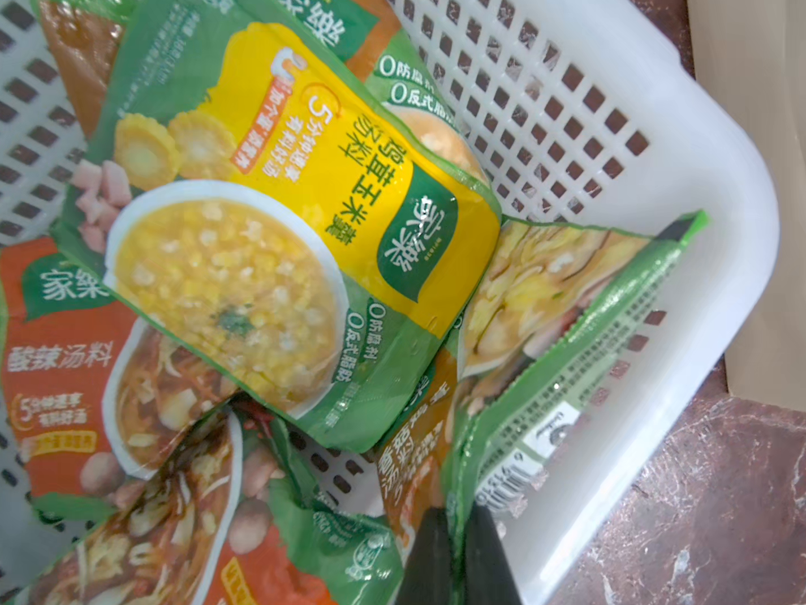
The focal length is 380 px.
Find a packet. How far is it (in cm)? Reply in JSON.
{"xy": [306, 261], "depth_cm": 13.1}
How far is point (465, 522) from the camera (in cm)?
8.2
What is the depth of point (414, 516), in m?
0.11
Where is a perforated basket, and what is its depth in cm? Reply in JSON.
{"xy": [600, 138], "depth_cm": 13.9}
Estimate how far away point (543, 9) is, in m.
0.12
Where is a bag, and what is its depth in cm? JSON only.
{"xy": [219, 565], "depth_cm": 13.6}
